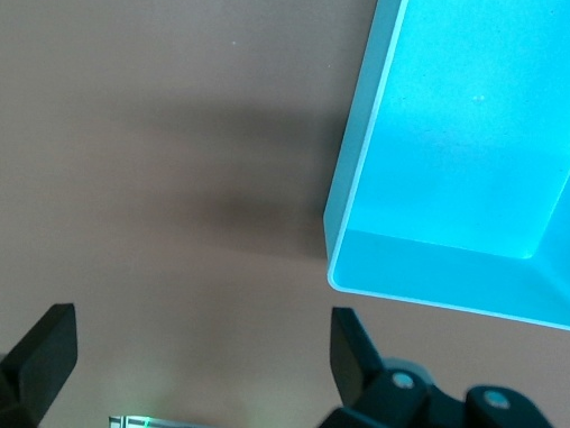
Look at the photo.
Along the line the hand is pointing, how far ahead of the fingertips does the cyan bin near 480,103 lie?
Roughly 24.3 centimetres.
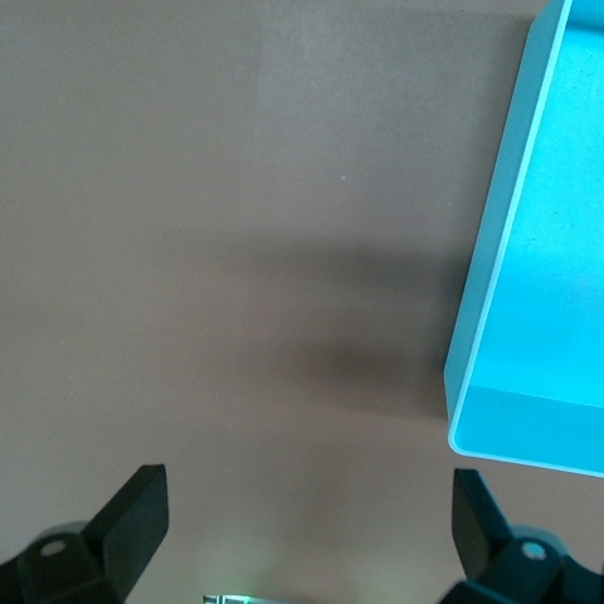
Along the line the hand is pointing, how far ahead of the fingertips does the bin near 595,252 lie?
Roughly 24.7 centimetres.
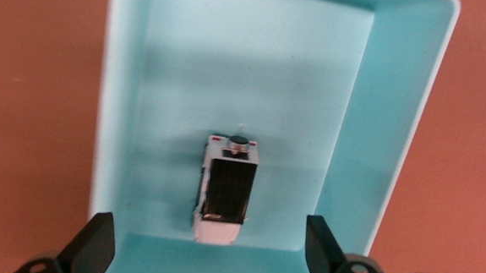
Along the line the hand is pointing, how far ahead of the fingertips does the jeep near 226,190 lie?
Roughly 14.3 centimetres.
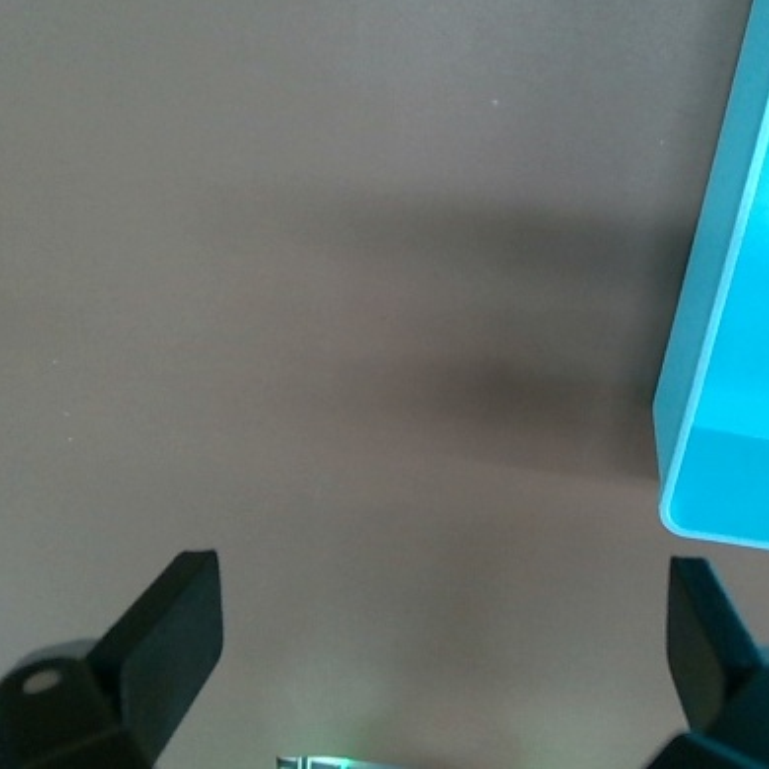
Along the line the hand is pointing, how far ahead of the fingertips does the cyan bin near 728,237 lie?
Roughly 16.4 centimetres.
